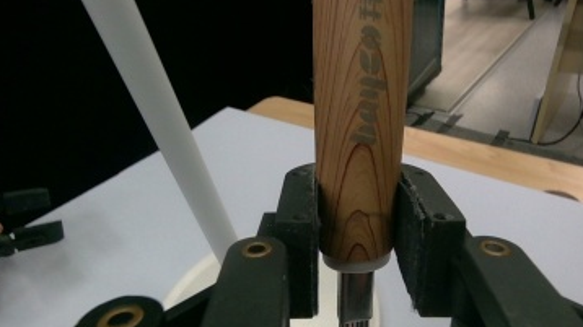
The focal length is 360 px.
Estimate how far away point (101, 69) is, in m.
1.05
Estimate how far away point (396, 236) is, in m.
0.10
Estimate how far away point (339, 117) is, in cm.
8.6
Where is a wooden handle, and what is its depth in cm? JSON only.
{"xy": [362, 17], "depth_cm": 7.9}
